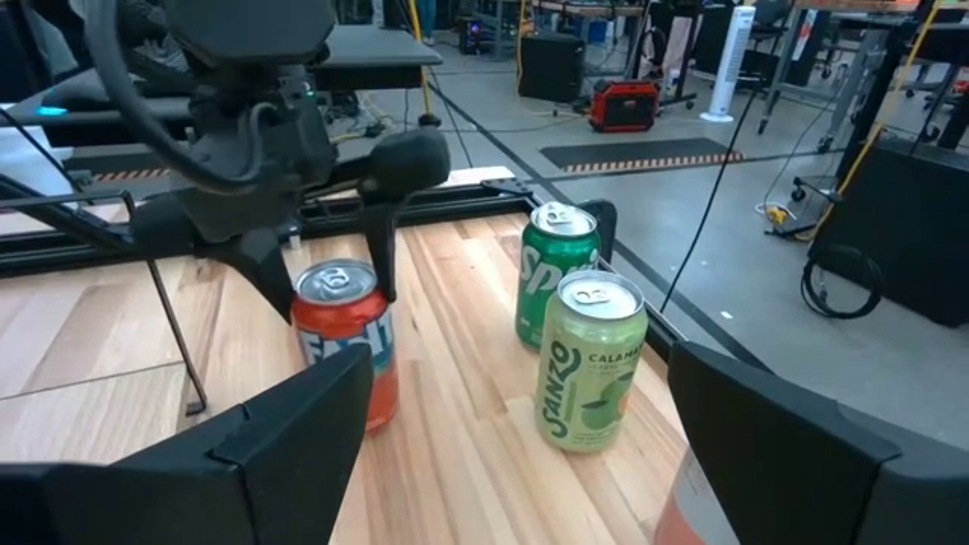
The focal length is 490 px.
Planning a pinch grasp on the pale green can near (589,364): how wide is it? Measure in cm. Answer: 6.1 cm
Figure out the length of the pale green can near (589,364). Measure in cm. Answer: 13.0 cm
Depth reading at the pale green can near (589,364)? Measure in cm. Answer: 30.4 cm
